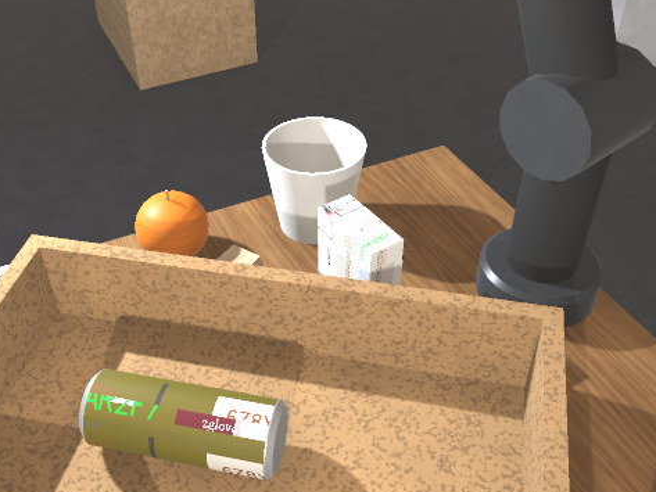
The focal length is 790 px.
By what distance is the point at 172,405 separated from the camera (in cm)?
50.7

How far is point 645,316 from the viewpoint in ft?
5.198

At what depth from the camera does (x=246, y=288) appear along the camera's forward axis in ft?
1.908

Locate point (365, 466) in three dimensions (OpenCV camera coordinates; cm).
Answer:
(2.5, 15.0, 53.7)

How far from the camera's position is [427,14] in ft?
8.588

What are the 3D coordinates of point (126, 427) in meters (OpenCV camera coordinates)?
(-0.132, 0.119, 0.506)

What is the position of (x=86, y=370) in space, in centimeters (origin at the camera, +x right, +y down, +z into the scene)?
(-18.6, 9.6, 59.5)

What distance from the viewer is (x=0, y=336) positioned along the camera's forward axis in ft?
1.821

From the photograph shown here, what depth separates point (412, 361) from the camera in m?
0.597

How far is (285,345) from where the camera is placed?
61.4 centimetres

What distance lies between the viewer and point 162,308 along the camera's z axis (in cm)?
61.4

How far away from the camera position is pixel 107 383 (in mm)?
519
